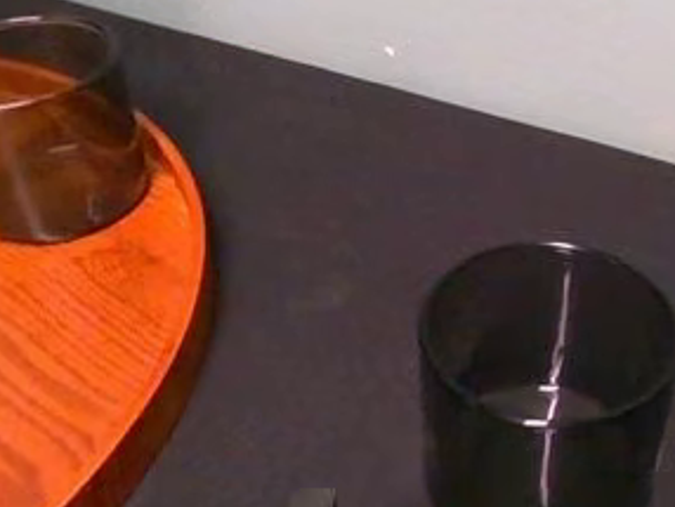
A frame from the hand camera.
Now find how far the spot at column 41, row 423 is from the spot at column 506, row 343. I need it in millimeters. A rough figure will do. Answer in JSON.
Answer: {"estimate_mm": 142}
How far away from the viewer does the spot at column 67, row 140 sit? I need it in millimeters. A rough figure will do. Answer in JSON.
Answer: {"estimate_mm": 348}
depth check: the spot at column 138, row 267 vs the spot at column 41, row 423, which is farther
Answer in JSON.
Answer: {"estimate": "spot at column 138, row 267"}
